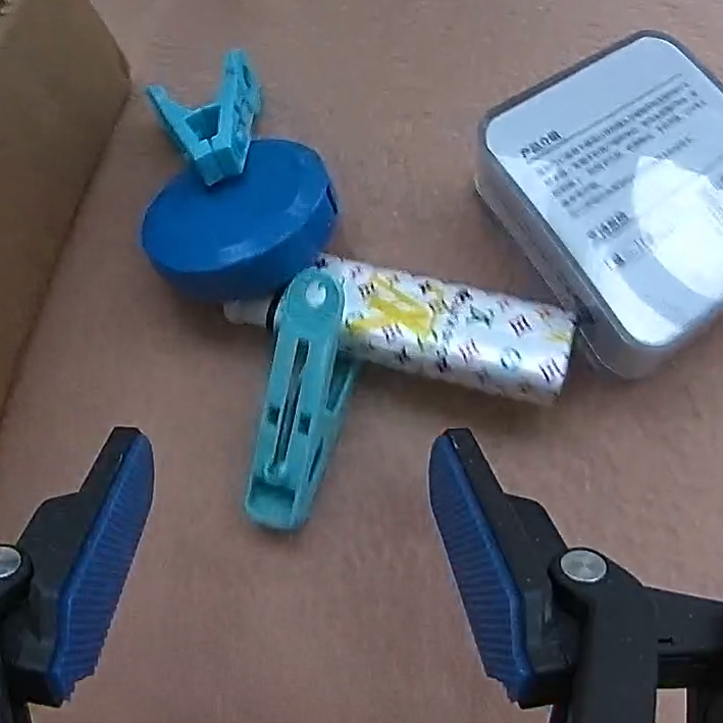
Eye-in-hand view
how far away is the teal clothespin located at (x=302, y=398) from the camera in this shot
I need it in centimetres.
Approximately 13.0 centimetres.
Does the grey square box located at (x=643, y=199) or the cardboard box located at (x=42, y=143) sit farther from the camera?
The cardboard box is deeper.
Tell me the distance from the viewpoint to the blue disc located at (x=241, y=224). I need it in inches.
Depth: 5.7 inches.
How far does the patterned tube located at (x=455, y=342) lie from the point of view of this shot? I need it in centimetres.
It's about 12.8 centimetres away.
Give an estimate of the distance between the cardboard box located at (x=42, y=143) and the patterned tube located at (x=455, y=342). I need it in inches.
Looks like 4.6 inches.
